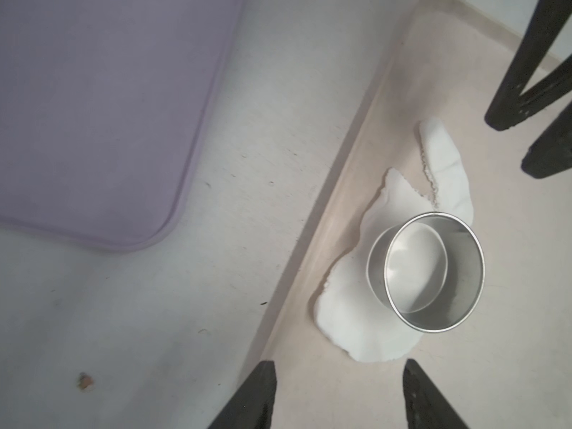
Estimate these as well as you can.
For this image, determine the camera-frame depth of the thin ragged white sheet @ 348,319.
7 inches
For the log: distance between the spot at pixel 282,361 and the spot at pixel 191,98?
8 inches
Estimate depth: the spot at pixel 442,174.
7 inches
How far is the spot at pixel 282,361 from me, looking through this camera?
7 inches
